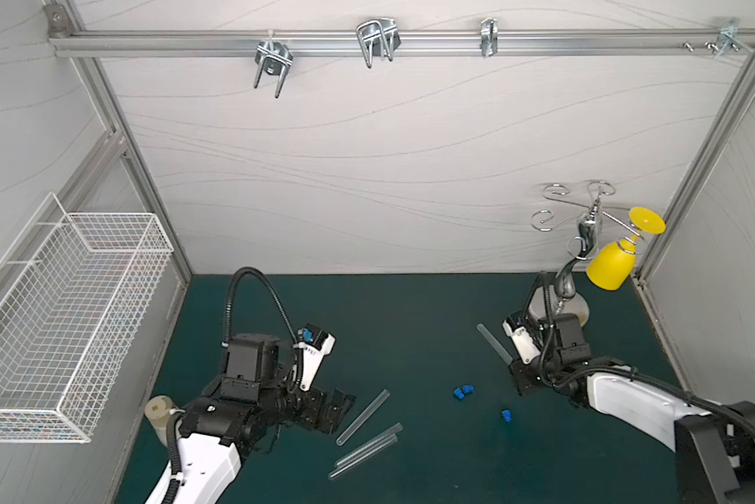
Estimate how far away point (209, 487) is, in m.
0.50
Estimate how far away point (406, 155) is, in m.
1.00
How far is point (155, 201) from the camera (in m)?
1.06
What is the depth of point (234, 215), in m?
1.13
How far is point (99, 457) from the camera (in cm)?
89.8
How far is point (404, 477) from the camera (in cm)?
90.2
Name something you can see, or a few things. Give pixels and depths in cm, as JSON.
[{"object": "white wire basket", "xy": [56, 321], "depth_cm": 72.7}, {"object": "aluminium crossbar rail", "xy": [671, 41], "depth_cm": 83.0}]
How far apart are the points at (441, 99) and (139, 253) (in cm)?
59.8
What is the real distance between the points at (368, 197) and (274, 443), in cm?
62.5
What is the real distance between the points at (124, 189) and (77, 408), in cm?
58.8
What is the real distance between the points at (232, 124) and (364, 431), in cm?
65.9
